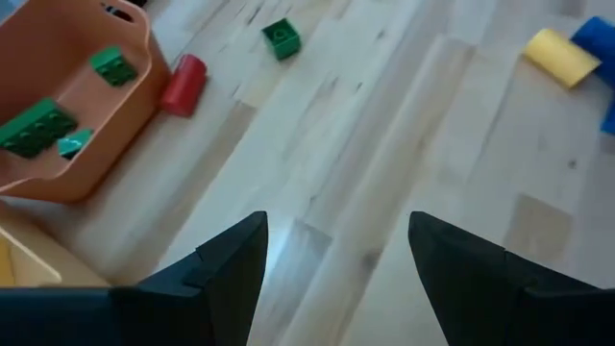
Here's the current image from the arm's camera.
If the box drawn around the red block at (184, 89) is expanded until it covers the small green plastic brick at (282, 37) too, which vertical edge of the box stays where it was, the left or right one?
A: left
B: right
A
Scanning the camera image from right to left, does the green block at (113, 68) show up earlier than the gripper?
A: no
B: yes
A
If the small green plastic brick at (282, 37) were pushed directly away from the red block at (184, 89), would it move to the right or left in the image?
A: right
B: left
A
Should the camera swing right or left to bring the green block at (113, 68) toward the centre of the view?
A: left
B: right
A
